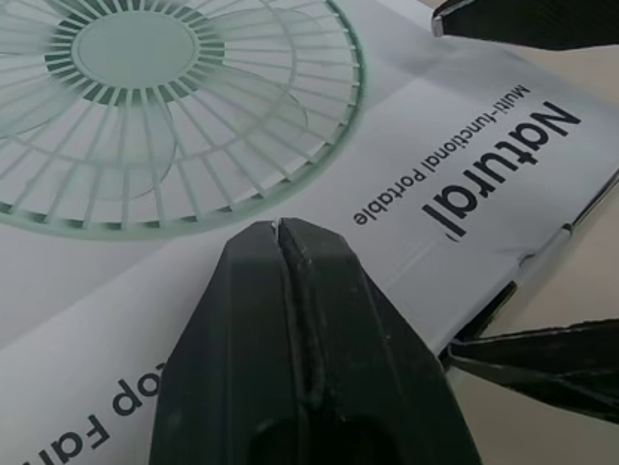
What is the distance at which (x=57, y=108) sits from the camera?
0.393 feet

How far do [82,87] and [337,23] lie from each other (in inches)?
2.66

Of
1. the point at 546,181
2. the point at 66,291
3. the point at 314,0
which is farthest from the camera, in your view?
the point at 314,0

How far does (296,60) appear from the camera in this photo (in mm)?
142

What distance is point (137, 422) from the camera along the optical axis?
87 millimetres

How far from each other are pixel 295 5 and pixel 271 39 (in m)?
0.02

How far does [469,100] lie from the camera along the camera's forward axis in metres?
0.14

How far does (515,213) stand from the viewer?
0.12 metres

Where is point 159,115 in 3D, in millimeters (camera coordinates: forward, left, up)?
(124, 32, 25)

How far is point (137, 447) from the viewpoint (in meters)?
0.09

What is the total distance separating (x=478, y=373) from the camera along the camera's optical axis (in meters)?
0.10

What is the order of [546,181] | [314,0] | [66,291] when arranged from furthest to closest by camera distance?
[314,0], [546,181], [66,291]

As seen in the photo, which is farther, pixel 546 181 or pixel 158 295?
pixel 546 181

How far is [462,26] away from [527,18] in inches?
0.57

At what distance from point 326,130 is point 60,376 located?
0.240 ft

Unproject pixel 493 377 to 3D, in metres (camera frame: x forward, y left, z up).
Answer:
(0.102, -0.030, -0.024)

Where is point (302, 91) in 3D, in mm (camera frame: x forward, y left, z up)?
(135, 2, 32)

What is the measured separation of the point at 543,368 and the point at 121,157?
8.4cm

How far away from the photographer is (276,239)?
9.8 cm

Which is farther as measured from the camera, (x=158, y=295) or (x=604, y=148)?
(x=604, y=148)

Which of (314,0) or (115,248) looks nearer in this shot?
(115,248)

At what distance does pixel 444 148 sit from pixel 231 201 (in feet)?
0.16

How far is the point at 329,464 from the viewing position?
2.46 inches
